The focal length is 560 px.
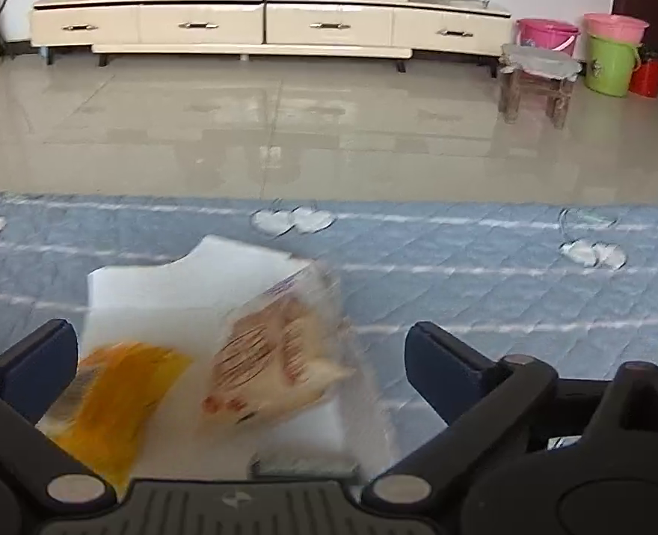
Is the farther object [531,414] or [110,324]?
[110,324]

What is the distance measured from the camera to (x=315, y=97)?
6.898 ft

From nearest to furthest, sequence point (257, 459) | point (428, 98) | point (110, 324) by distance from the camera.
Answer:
point (257, 459)
point (110, 324)
point (428, 98)

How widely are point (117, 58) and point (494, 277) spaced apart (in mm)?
2443

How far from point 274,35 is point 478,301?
6.961 feet

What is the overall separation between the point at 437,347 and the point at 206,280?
0.271 m

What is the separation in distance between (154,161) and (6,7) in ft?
5.256

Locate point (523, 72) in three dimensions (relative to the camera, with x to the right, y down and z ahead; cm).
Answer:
(77.4, -72.1, 197.6)

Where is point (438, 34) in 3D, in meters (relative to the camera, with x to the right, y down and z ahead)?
(0.504, -0.999, 2.263)

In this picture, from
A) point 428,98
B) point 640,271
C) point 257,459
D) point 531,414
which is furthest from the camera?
point 428,98

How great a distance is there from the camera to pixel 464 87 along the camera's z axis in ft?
7.412

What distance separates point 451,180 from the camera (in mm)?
1638

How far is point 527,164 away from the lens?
1.732 metres

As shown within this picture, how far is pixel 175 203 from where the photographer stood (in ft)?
1.548

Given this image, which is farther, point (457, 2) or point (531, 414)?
point (457, 2)

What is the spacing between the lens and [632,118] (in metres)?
2.125

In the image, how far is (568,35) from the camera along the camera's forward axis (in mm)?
2213

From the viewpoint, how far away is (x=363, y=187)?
5.155 feet

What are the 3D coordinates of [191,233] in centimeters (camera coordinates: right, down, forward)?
(-11.0, -2.6, 43.8)

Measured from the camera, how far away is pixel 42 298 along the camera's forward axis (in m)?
0.362

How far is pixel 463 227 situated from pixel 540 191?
1263 millimetres

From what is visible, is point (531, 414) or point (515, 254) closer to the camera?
point (531, 414)

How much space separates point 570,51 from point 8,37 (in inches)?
109.75
